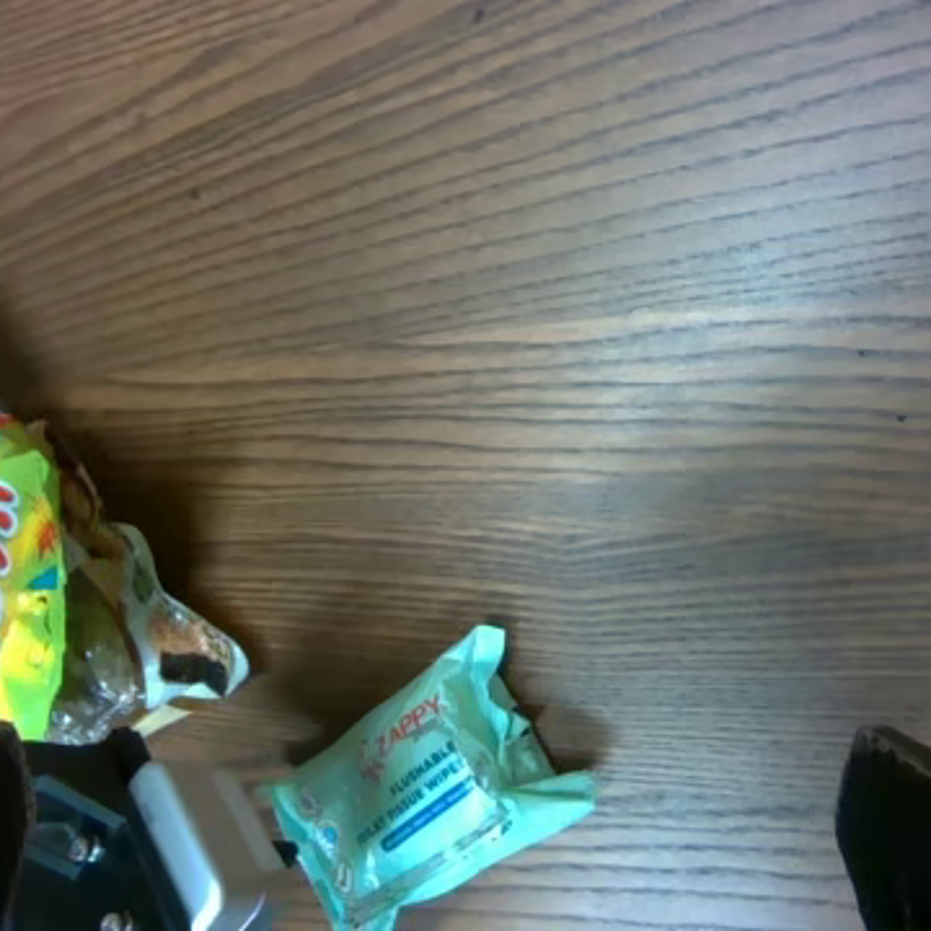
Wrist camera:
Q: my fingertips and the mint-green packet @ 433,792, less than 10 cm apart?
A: no
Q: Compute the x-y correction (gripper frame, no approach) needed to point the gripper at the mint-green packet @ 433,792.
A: right: 0.1 cm; down: 14.5 cm
